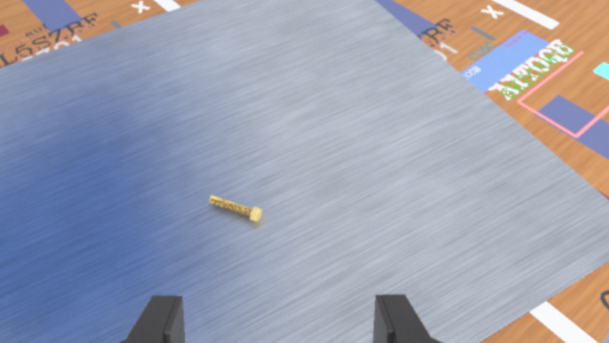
If I'm looking through this camera, how far away is the bolt at column 237, row 207? Use a full sentence.
Answer: From the viewpoint of this photo, the bolt at column 237, row 207 is 25.1 centimetres away.
In this picture, how far from the camera is the spot at pixel column 344, row 276? Use a full sentence.
Answer: The distance from the camera to the spot at pixel column 344, row 276 comes out to 23.2 centimetres.
Distance from the bolt at column 237, row 207 to the spot at pixel column 274, row 45? Use a full sentence.
Answer: In the real scene, the spot at pixel column 274, row 45 and the bolt at column 237, row 207 are separated by 13.0 centimetres, point to point.
When you look at this photo, can you tell me which of the two, the spot at pixel column 274, row 45 or the spot at pixel column 494, row 300, is positioned farther away from the camera that took it? Use a full sentence.
Answer: Measured from the camera, the farther of the spot at pixel column 274, row 45 and the spot at pixel column 494, row 300 is the spot at pixel column 274, row 45.
Find the distance between the spot at pixel column 494, row 300 and the spot at pixel column 407, row 78. Use a full sentence.
Answer: The spot at pixel column 494, row 300 and the spot at pixel column 407, row 78 are 14.1 centimetres apart.
From the camera's point of view, how much farther is the spot at pixel column 407, row 78 than the spot at pixel column 429, row 255? Use a full sentence.
Answer: In this image, the spot at pixel column 407, row 78 is behind the spot at pixel column 429, row 255 by roughly 7.4 centimetres.
how far away is the spot at pixel column 413, row 43 from the camera in this shot
Use a full sentence.
Answer: In camera coordinates, the spot at pixel column 413, row 43 has a depth of 33.1 centimetres.
Guess how far the spot at pixel column 43, row 21 is from the lens. Use a full sentence.
Answer: The spot at pixel column 43, row 21 is at a depth of 36.3 centimetres.
